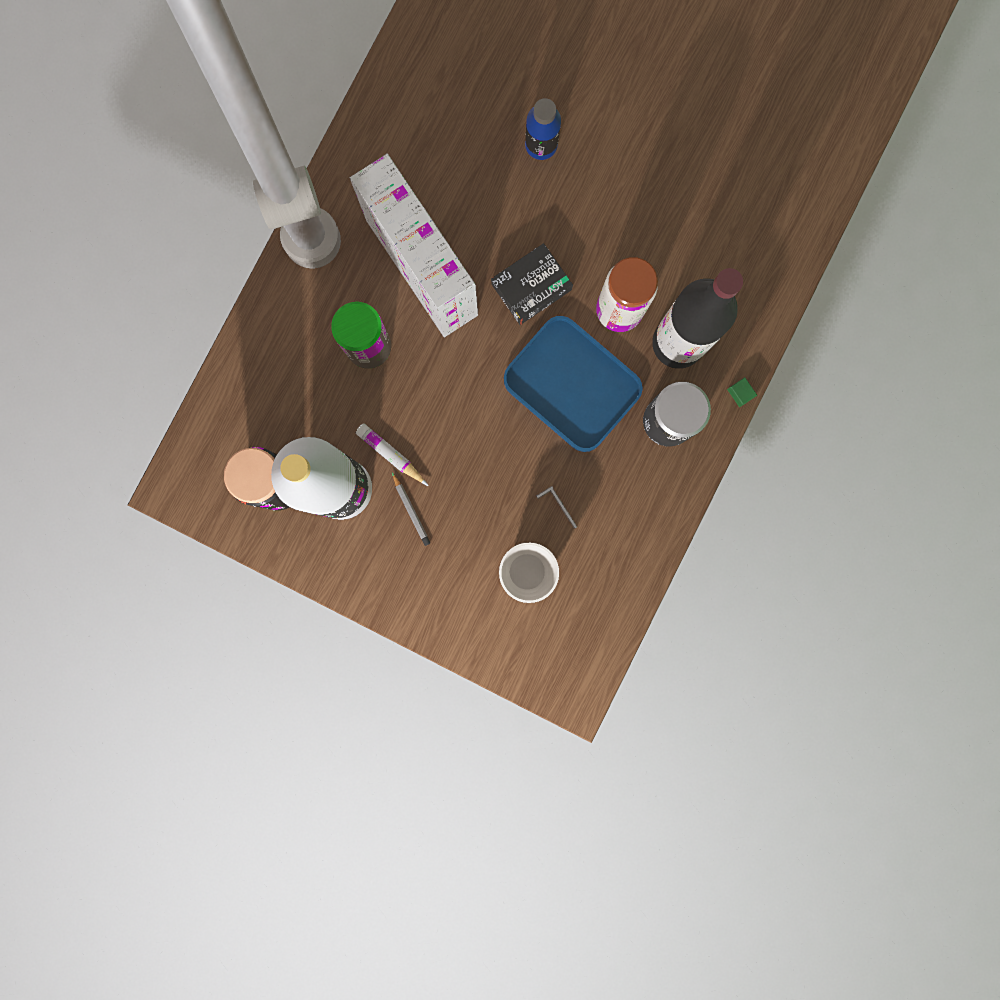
| the box located at (415, 245) observed depth | 4 feet |
| camera depth of the pencil located at (411, 512) | 4 feet |
| sensor-to-block located at (742, 392) distance | 4 feet |
| the bottle located at (542, 130) camera distance | 4 feet |
| the bottle located at (542, 130)–the pencil located at (411, 512) distance | 2 feet |
